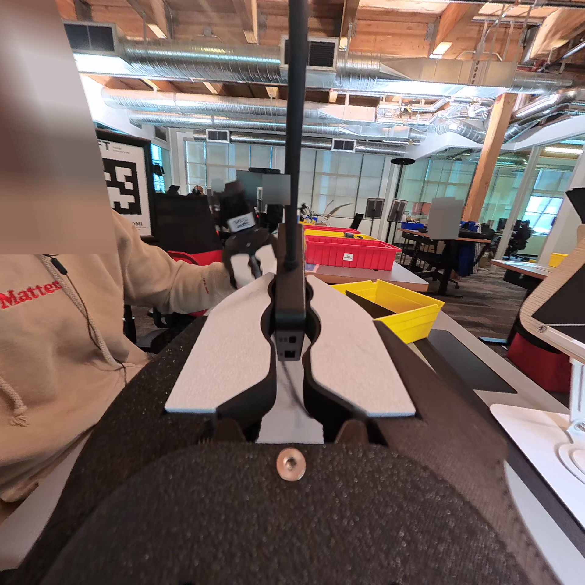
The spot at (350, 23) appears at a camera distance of 2.95 meters.
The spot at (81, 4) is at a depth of 3.30 meters.
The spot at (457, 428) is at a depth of 0.06 meters.
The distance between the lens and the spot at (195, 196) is 1.34 meters.
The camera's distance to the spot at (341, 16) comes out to 3.23 meters.
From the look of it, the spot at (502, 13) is 2.87 meters from the camera.
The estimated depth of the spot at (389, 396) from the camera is 0.07 meters.
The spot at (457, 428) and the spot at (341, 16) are 4.88 meters apart.
